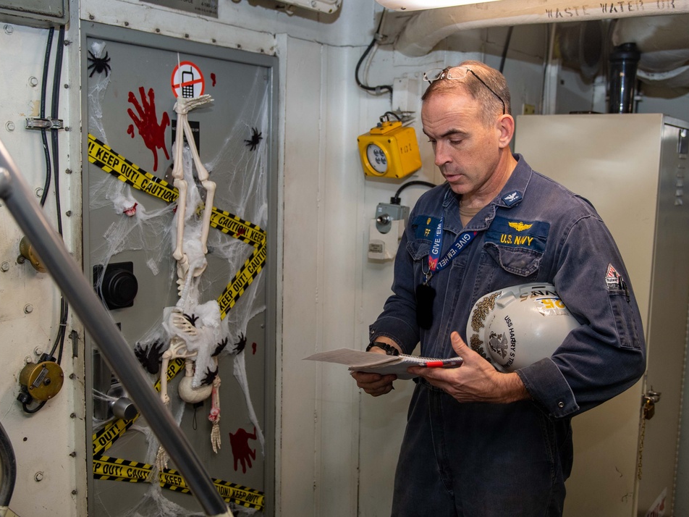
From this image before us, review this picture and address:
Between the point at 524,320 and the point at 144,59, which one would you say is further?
the point at 144,59

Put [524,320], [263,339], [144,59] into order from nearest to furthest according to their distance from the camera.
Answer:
1. [524,320]
2. [144,59]
3. [263,339]

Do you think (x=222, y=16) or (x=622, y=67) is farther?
(x=622, y=67)

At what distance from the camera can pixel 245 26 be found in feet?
8.06

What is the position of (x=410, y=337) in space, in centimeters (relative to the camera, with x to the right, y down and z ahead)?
(21, 25, 212)

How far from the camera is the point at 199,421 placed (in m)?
2.48

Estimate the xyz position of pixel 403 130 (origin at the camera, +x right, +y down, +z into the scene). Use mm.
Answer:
(235, -510, 2617)

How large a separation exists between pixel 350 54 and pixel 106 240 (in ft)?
4.34

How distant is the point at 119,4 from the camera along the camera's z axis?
81.0 inches

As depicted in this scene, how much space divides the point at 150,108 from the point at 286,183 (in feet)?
2.15

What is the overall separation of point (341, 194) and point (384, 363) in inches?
56.1

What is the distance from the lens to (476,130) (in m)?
1.87

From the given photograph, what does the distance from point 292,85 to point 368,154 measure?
0.41 m

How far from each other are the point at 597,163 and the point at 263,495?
191 centimetres

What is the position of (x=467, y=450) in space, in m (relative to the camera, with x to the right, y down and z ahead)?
(0.36, 0.56, 1.90)

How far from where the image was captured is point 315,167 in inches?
109

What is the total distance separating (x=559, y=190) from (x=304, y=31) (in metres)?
1.32

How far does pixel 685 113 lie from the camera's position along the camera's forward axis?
3.17 metres

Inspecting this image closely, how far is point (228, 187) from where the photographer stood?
246 cm

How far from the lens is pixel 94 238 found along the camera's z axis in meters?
2.09

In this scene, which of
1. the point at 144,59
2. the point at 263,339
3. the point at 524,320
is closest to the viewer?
the point at 524,320

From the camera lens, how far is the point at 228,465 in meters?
2.62
